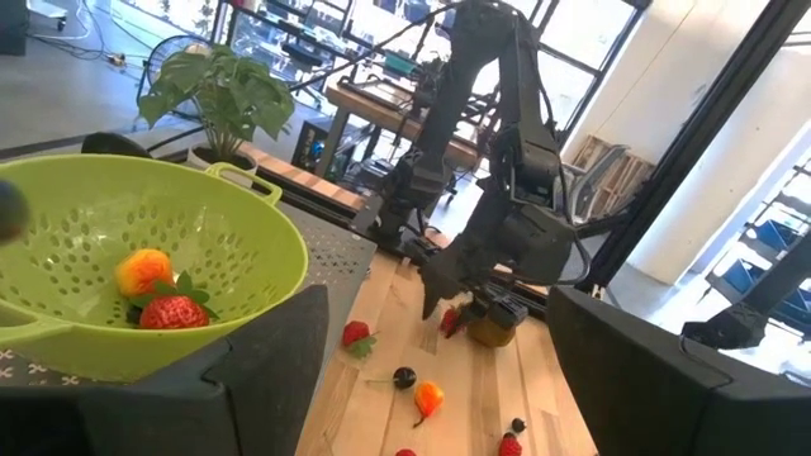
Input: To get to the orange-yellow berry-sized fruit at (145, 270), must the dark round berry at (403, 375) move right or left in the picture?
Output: left
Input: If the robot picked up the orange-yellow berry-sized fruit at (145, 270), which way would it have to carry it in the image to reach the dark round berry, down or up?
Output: down
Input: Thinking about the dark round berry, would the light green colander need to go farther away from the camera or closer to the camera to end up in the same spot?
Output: farther
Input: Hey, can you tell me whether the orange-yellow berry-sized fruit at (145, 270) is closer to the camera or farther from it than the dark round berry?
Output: closer
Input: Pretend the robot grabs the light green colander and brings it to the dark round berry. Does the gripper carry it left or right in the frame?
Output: right
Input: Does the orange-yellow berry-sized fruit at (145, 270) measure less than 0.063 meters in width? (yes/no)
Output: yes
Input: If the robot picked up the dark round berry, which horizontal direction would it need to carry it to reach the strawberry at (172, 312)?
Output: left
